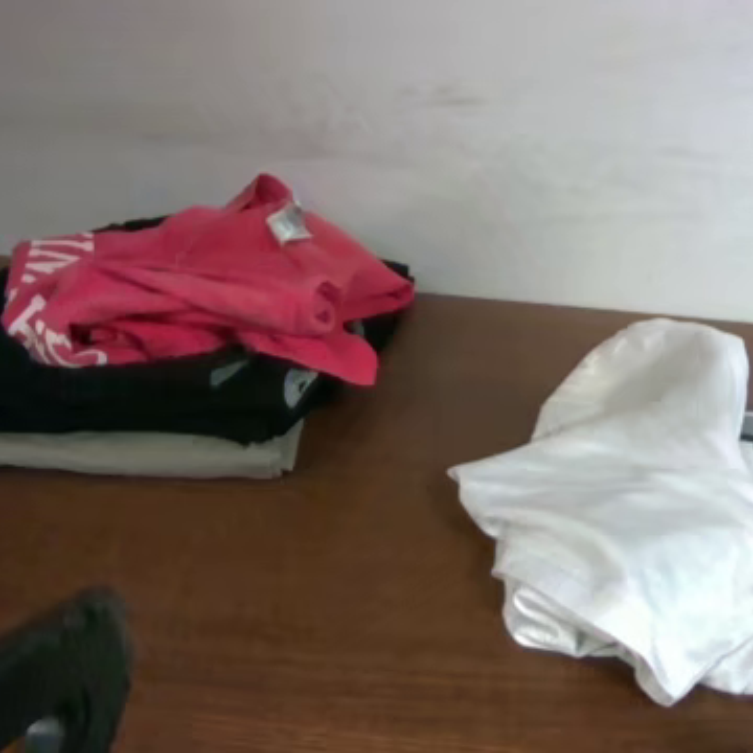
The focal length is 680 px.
Question: So is the red garment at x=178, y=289 closer to the fingertips, or the white T-shirt at x=672, y=503?
(A) the red garment (B) the white T-shirt
Answer: B

